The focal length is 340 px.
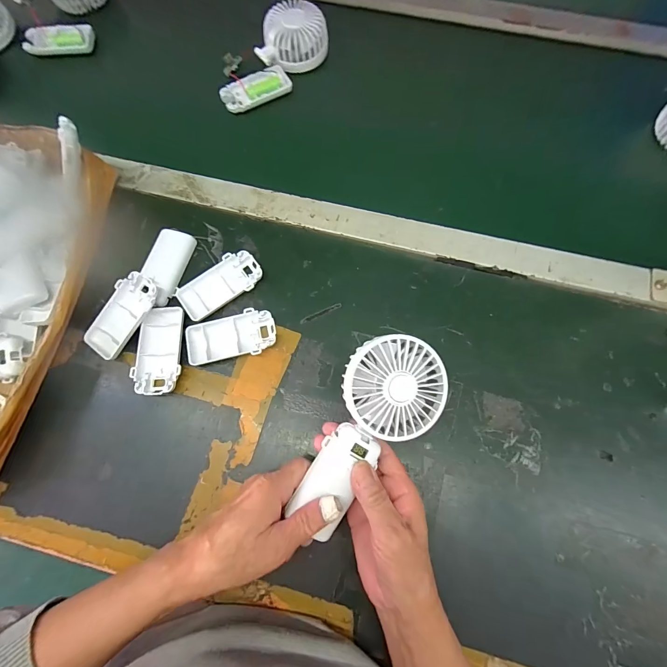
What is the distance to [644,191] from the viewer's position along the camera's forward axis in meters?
0.52

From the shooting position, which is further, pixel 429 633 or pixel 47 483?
pixel 47 483

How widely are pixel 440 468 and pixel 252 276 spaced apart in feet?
0.95

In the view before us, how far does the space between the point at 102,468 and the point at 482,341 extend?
42.4 cm

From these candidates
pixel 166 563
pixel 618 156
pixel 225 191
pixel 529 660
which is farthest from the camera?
pixel 618 156

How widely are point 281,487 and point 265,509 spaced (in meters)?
0.02

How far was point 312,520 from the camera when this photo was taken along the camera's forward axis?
0.26 meters

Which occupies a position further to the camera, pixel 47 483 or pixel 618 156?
pixel 618 156

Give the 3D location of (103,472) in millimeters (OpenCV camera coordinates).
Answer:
(-233, 141, 343)

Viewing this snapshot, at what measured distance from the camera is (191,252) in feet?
1.34

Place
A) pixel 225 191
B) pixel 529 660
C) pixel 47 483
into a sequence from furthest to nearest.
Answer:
1. pixel 225 191
2. pixel 47 483
3. pixel 529 660

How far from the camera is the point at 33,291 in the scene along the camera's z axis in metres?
0.36

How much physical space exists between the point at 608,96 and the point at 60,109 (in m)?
0.85

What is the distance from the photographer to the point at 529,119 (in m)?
0.56

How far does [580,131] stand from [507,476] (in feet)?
1.82

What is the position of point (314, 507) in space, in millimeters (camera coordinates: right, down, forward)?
(-15, 136, 263)

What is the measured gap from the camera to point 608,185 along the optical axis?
548 millimetres

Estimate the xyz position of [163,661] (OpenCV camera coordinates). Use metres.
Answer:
(-0.110, 0.212, 0.218)

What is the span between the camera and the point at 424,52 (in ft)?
1.86

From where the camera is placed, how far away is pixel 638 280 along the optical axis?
1.265 ft

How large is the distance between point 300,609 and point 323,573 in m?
0.03

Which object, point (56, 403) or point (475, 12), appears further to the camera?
point (475, 12)

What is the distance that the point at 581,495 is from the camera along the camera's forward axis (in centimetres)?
33.0
